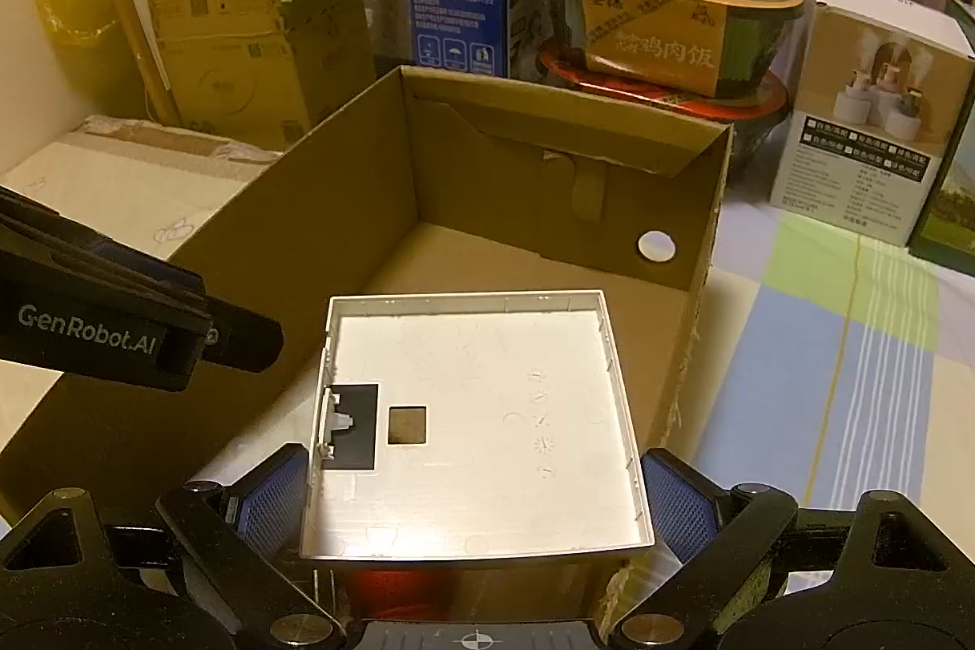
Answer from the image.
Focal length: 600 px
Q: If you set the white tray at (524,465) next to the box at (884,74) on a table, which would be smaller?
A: The white tray
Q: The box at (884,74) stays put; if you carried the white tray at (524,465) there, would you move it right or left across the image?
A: Right
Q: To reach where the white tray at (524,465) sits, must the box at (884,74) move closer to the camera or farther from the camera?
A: Closer
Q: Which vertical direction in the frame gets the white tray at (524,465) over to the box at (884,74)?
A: Up
